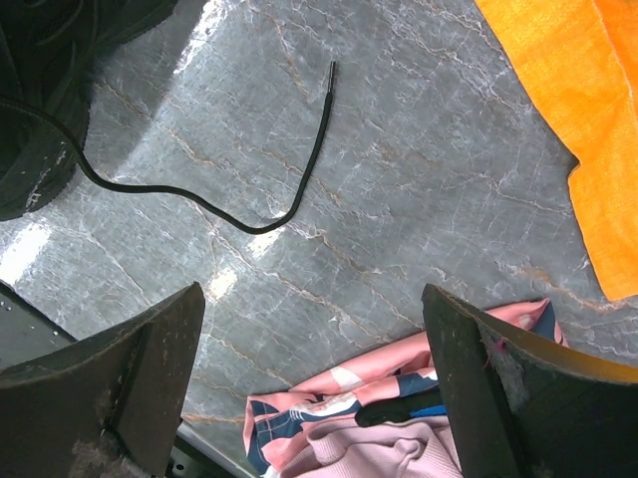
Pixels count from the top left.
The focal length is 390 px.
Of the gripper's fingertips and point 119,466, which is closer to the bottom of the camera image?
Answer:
point 119,466
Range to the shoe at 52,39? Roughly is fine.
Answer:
0.16 meters
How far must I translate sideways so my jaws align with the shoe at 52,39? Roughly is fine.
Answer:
left 0.11 meters
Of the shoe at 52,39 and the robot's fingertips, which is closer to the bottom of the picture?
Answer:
the robot's fingertips
